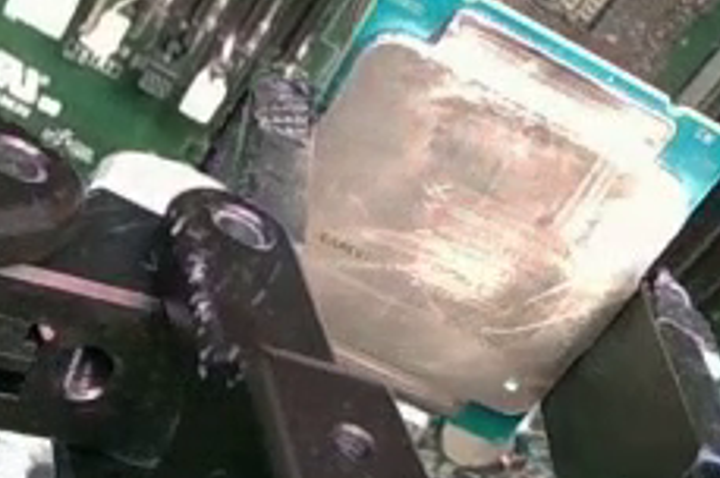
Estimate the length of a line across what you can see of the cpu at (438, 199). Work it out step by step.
Real size ≈ 4.2 cm
Endpoints: (313, 128), (621, 304)
Size in pixels = √((621 − 313)² + (304 − 128)²) = 355 px
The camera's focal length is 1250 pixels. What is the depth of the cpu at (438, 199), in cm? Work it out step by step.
Depth = focal length × real size / size in pixels = 1250 × 4.2 / 355 = 14.8 cm
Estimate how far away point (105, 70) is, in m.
0.275
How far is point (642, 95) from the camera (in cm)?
13.9
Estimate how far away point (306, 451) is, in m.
0.084
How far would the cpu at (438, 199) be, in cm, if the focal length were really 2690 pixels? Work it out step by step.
Depth = focal length × real size / size in pixels = 2690 × 4.2 / 355 = 31.8 cm
